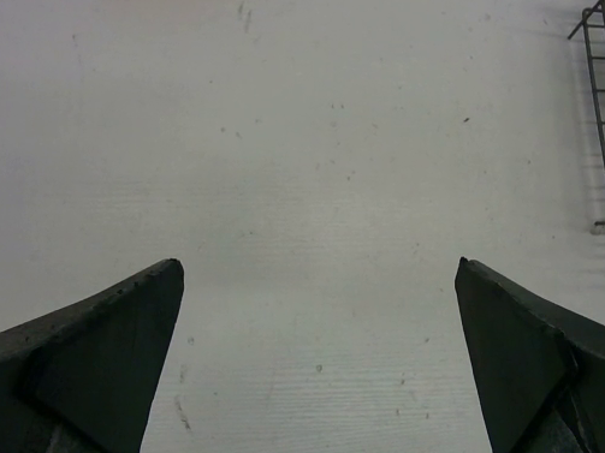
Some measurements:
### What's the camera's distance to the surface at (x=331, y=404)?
About 0.341 m

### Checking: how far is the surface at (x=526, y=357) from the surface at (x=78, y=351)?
About 0.091 m

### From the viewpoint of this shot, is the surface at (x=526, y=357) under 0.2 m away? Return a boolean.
True

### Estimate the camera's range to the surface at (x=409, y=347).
About 0.354 m

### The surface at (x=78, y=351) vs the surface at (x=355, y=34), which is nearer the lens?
The surface at (x=78, y=351)

